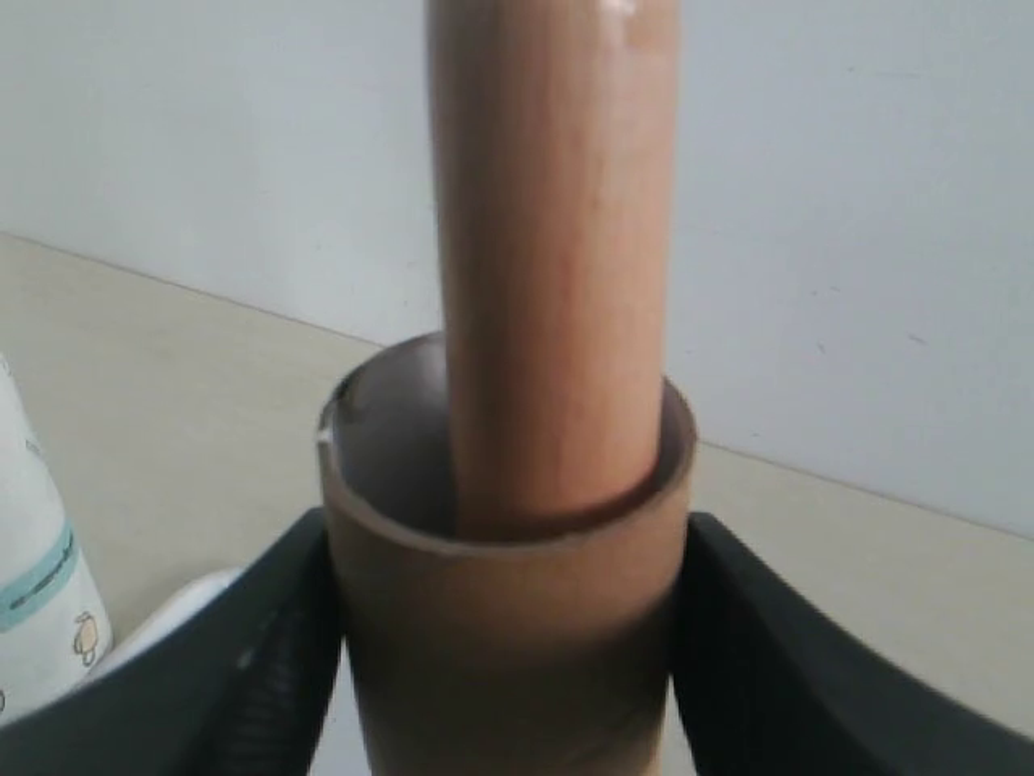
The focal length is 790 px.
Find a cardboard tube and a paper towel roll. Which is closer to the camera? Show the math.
Cardboard tube: at (551, 89), depth ≈ 7.0 cm
Paper towel roll: at (55, 629), depth ≈ 36.4 cm
Depths: 7.0 < 36.4
Closer to the camera: cardboard tube
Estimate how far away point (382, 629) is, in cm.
9.6
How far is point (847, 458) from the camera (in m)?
0.489
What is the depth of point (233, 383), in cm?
62.9
